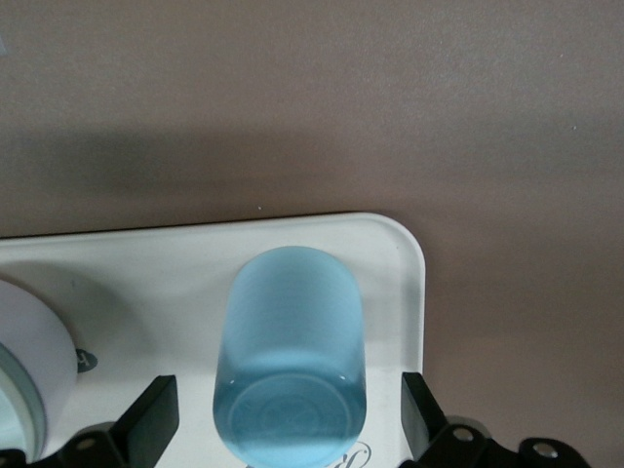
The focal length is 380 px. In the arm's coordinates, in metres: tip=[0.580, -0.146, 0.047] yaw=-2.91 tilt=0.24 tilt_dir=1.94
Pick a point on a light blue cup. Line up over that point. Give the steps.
Light blue cup: pixel (289, 405)
Where the gripper would land: (291, 381)
Offset right in the picture ~ 0.001 m
Offset up in the picture ~ 0.016 m (measured parallel to the ground, though from here the point appears below the landing spot)
Picture right, in the arm's axes = (cos(yaw), sin(yaw)) = (cos(-2.91), sin(-2.91)) = (-0.973, -0.230)
Picture up, in the arm's axes = (-sin(yaw), cos(yaw)) = (0.230, -0.973)
Move = offset right * picture right + offset up * picture up = 0.001 * (-0.973, -0.230) + 0.016 * (0.230, -0.973) = (0.003, -0.016) m
Goal = tip + move = (0.580, -0.146) + (0.003, -0.016) = (0.583, -0.162) m
Length of the move = sqrt(0.003**2 + (-0.016)**2) = 0.016 m
Lined up to begin with (within 0.02 m)? 0.016 < 0.02, so yes
